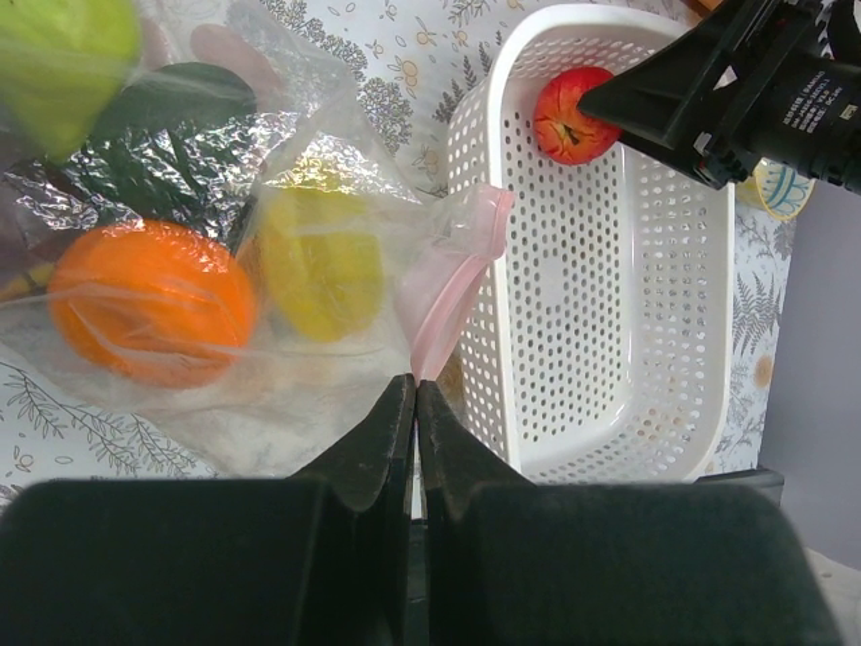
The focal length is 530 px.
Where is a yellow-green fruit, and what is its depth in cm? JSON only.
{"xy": [320, 265], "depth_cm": 28.4}
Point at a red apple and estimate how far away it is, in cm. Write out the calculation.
Location: (572, 137)
Edges: (569, 71), (582, 163)
Size in pixels = sqrt((582 - 569)**2 + (163 - 71)**2) = 93 px
Real size ~ 6.3 cm
Distance from the camera = focal length * real size / size in pixels = 530 * 6.3 / 93 = 35.9 cm
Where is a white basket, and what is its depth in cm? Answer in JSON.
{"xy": [596, 343], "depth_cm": 47.6}
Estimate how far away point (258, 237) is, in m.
0.272
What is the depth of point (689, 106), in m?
0.295
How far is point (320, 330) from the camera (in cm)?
31.5
